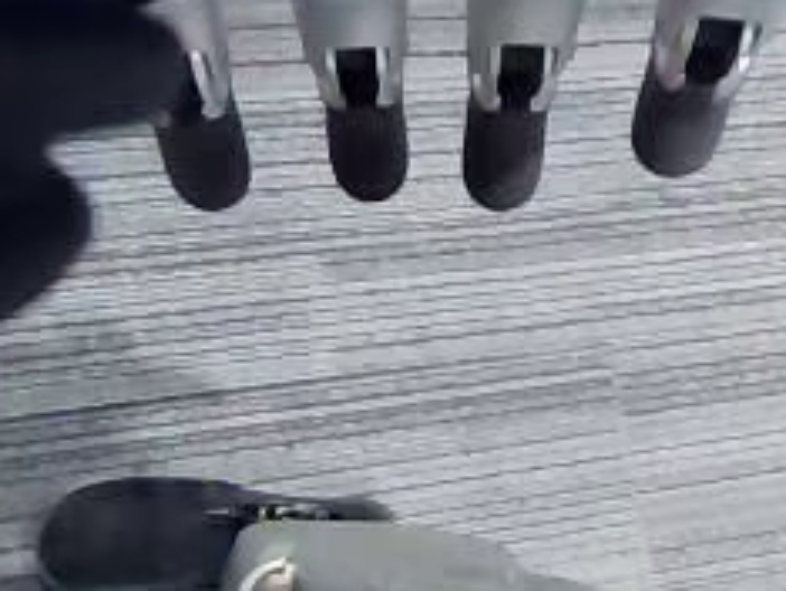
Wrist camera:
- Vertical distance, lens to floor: 24 inches.
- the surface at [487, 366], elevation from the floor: 0 inches.
